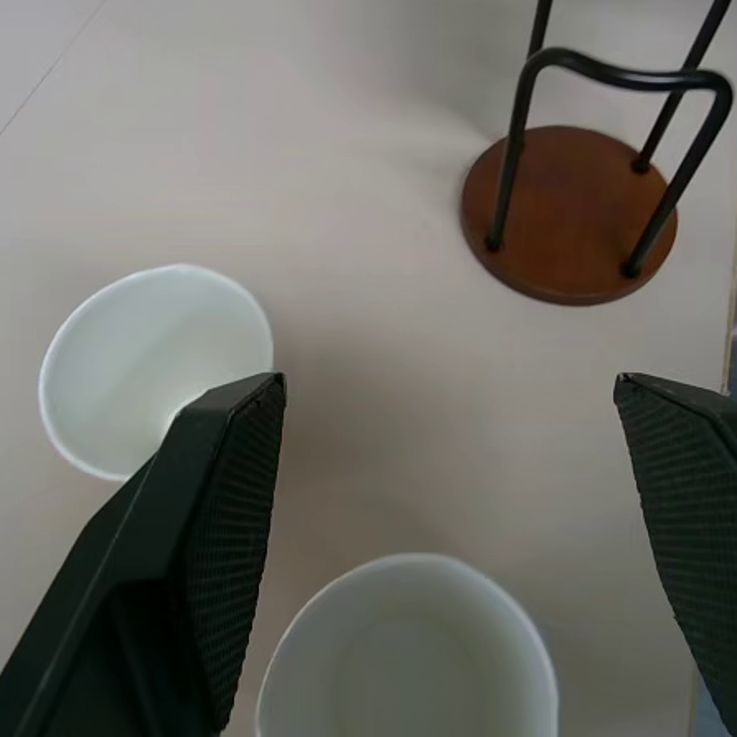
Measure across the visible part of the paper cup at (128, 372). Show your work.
Actual size ≈ 8.1 cm
Edge pixels: (49, 433), (240, 287)
Size in the image = sqrt((240 - 49)^2 + (433 - 287)^2) = 240 px
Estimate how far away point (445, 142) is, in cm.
34.5
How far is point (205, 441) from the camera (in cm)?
7.3
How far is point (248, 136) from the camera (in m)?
0.35
